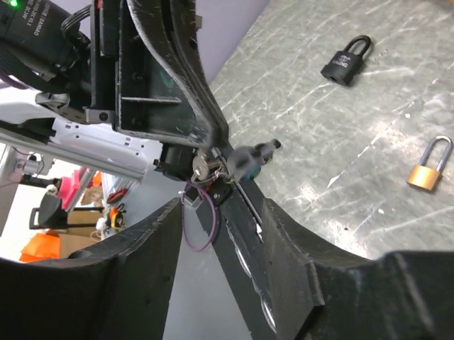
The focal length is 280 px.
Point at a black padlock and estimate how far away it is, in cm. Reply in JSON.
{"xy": [347, 62], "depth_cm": 46.7}
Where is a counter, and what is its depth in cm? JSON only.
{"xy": [319, 134], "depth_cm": 49.3}
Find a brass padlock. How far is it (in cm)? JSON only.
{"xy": [429, 168], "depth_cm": 34.5}
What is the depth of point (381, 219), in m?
0.379
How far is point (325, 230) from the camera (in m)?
0.432
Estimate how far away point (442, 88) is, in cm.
37.5
